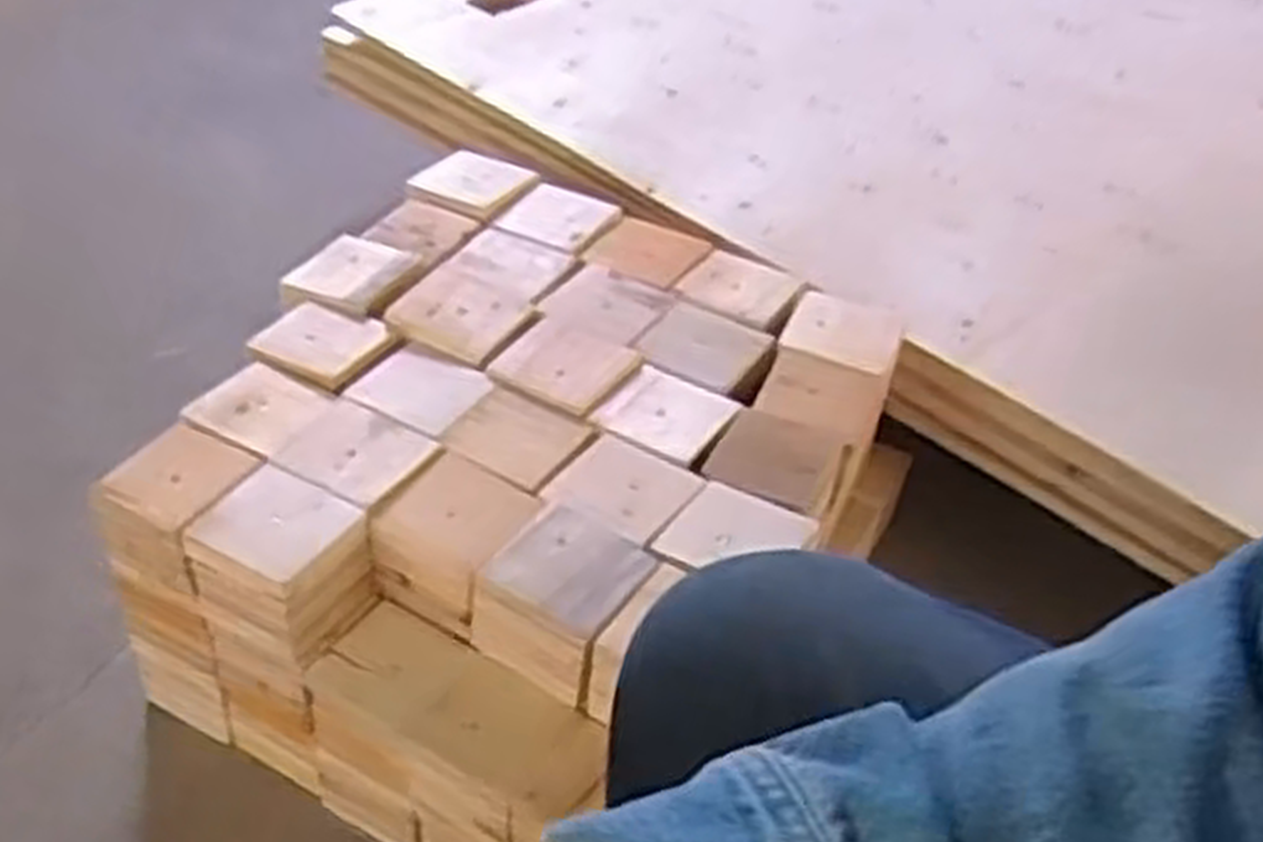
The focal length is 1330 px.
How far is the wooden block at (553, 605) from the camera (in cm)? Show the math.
Edge pixels: (600, 520), (511, 671)
Real span ≈ 12.8 cm
Span in pixels = sqrt((600 - 511)^2 + (671 - 520)^2) = 175 px
Distance = focal length * real span / span in pixels = 1330 * 12.8 / 175 = 97.3 cm
